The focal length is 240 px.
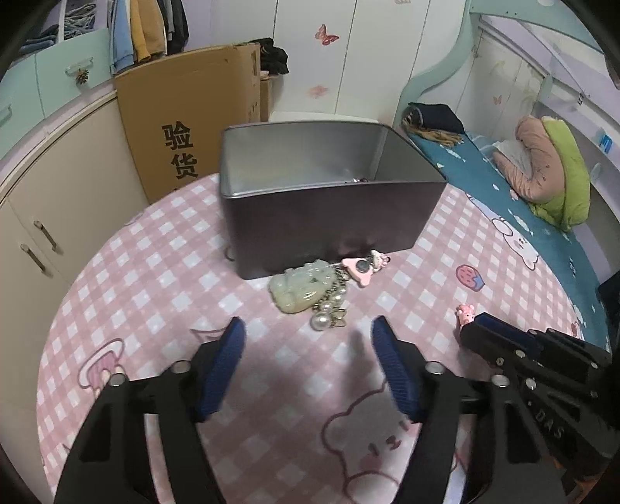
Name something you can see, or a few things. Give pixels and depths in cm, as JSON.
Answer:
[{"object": "pink flat charm", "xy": [360, 268], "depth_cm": 16.4}, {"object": "pink checked cloth", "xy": [155, 279], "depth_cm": 14.9}, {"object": "brown cardboard box", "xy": [186, 113], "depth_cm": 55.9}, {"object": "pale green jade charm", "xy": [302, 287], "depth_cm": 14.8}, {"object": "dark metal tin", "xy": [329, 217], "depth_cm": 13.4}]

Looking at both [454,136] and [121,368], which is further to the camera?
[454,136]

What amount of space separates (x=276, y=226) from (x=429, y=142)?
1315 mm

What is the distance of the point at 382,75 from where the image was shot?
104.6cm

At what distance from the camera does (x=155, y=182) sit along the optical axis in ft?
2.47

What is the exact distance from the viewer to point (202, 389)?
64 millimetres

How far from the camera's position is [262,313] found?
0.474 ft

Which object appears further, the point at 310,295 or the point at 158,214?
the point at 158,214

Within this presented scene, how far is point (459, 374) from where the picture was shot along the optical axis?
0.13m

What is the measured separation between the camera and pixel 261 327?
0.14 metres

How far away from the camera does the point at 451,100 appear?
3.635 ft

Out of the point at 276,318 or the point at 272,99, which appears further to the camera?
the point at 272,99

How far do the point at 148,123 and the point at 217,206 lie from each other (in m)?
0.70

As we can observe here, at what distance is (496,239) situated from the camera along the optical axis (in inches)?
8.43

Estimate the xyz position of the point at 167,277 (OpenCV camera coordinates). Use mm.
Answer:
(-104, 13, 152)

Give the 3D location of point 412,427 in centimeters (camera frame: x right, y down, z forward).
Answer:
(5.9, 9.7, 10.6)

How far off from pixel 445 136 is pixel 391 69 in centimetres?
50.4

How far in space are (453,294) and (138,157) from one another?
0.98m
